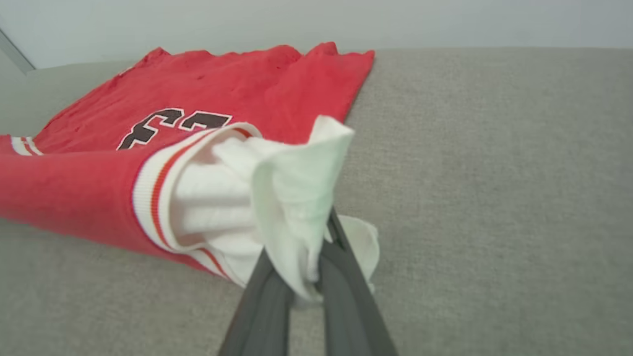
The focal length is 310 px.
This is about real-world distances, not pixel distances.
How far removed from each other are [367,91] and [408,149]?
0.088 meters

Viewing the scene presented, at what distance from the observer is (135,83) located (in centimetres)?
37.5

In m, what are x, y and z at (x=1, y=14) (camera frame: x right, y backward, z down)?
(-0.748, -0.663, -0.391)

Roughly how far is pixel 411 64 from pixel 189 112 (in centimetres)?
23.3

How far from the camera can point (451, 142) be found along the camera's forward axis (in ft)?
0.779

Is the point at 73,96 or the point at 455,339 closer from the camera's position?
the point at 455,339

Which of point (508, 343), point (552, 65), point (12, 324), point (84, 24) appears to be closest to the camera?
point (508, 343)

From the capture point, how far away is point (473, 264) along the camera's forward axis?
17.6 centimetres

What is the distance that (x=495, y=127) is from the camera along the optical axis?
0.798 feet

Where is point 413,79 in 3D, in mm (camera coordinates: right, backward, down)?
(94, -303, -96)

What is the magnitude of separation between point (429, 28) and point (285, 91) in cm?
30.8

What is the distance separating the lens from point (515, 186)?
205mm

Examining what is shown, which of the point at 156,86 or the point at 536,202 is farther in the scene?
the point at 156,86

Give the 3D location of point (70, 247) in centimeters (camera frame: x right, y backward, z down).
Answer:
(-18.7, -21.8, 5.3)

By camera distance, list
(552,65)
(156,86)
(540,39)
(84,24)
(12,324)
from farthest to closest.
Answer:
(84,24), (540,39), (156,86), (552,65), (12,324)

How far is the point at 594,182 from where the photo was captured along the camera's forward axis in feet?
0.660

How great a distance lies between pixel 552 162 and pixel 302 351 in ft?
0.682

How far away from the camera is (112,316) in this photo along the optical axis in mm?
183

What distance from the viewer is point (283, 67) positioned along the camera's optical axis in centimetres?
34.8

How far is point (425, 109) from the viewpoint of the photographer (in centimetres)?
26.7

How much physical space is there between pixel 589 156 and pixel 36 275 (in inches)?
16.07

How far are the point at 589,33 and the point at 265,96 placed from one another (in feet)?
1.564

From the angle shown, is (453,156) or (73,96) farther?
(73,96)
